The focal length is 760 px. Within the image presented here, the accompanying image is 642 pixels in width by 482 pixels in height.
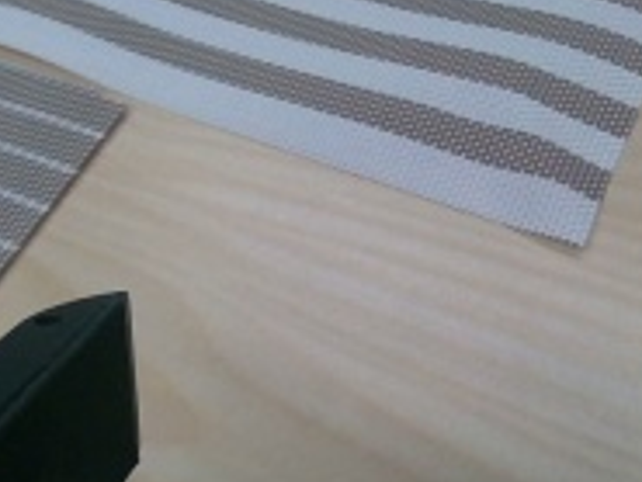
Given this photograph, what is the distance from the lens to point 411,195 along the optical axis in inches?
7.41

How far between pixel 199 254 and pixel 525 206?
0.263ft

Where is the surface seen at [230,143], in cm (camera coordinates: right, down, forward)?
(-2.4, -2.6, 20.5)

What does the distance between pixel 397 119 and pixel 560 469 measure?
100 millimetres

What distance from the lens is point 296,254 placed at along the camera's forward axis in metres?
0.182

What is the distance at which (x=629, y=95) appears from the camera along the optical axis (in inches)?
7.78

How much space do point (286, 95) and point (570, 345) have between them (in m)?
0.103

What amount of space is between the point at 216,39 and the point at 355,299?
0.325 feet

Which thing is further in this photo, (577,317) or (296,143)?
(296,143)

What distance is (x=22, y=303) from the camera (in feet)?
0.606

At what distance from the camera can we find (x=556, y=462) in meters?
0.148

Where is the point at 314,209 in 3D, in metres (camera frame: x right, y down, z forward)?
(-0.001, -0.008, 0.189)

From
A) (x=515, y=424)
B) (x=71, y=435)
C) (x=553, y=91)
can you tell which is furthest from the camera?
(x=553, y=91)

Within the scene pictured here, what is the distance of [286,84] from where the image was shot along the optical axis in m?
0.214

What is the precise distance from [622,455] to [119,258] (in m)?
0.124

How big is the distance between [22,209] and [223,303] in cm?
6.2

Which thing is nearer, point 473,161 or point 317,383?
point 317,383

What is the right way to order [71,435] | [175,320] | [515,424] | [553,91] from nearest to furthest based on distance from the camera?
[71,435] < [515,424] < [175,320] < [553,91]

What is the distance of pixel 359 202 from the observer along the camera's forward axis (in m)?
0.189

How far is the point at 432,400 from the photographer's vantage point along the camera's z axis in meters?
0.158

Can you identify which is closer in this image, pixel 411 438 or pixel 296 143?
pixel 411 438

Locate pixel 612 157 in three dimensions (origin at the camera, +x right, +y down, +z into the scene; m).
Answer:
(0.074, -0.021, 0.187)

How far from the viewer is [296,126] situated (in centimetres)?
20.5
